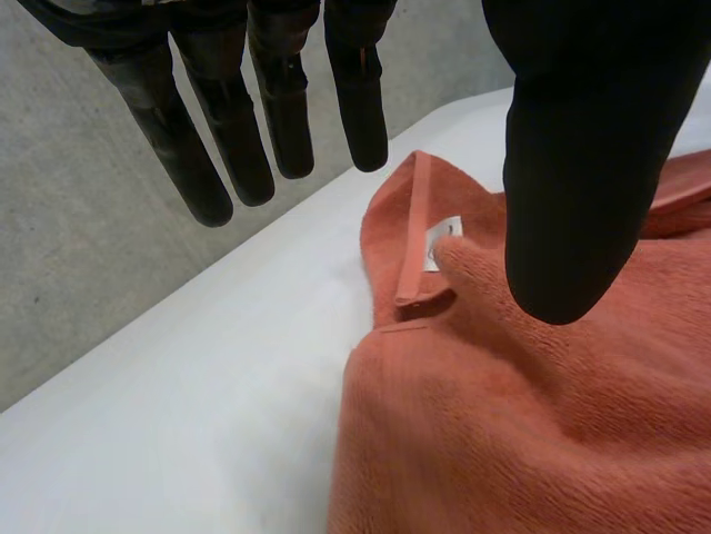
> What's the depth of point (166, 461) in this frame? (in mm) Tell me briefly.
Point (166, 461) lies at roughly 335 mm from the camera.
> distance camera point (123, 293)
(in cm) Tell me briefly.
The z-distance from the camera to point (123, 293) is 65.5 cm.
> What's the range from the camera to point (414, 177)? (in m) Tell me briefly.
Point (414, 177) is at a depth of 0.405 m.
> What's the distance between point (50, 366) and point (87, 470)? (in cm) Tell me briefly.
As the crow flies, point (50, 366) to point (87, 470) is 31.0 cm.
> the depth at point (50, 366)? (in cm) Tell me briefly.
From where the picture was taken, point (50, 366) is about 60.9 cm away.
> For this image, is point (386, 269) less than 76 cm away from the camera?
Yep.
